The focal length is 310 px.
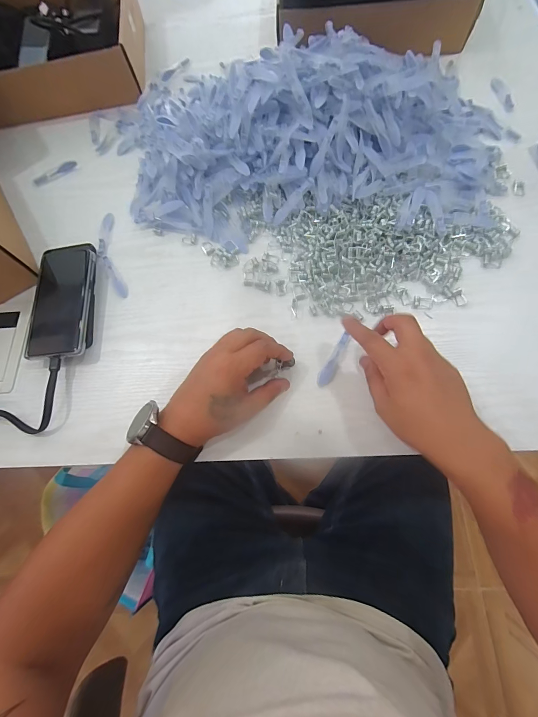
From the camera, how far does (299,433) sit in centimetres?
36.3

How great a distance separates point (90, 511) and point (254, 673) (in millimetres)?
213

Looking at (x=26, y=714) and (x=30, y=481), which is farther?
(x=30, y=481)

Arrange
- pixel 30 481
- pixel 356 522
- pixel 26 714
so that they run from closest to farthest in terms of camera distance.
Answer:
pixel 26 714 < pixel 356 522 < pixel 30 481

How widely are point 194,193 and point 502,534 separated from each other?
0.536 metres

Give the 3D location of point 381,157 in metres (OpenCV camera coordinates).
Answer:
(0.162, -0.291, 0.451)

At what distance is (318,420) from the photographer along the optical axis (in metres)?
0.368

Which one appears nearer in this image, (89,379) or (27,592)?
(27,592)

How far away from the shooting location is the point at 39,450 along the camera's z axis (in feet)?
1.229

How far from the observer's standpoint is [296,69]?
0.428 metres

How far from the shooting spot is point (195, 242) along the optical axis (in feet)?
1.508

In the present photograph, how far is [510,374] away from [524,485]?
0.524 feet

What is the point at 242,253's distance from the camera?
44.6 cm

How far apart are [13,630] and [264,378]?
11.95 inches

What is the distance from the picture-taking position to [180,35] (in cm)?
64.6

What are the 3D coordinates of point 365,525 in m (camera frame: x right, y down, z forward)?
(0.146, 0.256, 0.476)

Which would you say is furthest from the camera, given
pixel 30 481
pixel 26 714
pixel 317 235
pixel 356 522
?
pixel 30 481

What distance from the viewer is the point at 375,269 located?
414 millimetres

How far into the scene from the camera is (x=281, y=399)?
1.239 ft

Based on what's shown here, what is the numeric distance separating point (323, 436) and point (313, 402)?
41mm

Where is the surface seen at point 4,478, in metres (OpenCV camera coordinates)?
(-0.908, 0.412, 1.070)

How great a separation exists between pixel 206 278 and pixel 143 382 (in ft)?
0.540

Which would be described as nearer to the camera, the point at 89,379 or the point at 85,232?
the point at 89,379
